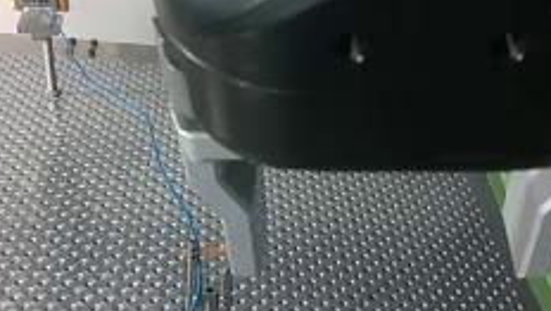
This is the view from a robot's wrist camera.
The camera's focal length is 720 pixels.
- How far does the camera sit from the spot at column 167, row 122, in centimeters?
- Depth: 92.9 centimeters.
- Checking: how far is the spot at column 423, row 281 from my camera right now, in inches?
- I'd estimate 28.3 inches.
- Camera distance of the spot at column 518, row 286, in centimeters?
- Maybe 72.5 centimeters.
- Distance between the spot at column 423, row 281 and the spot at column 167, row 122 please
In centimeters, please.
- About 39.3 centimeters apart.
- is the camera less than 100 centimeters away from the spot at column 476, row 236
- yes
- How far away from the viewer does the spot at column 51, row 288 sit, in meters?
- Looks like 0.672 meters.
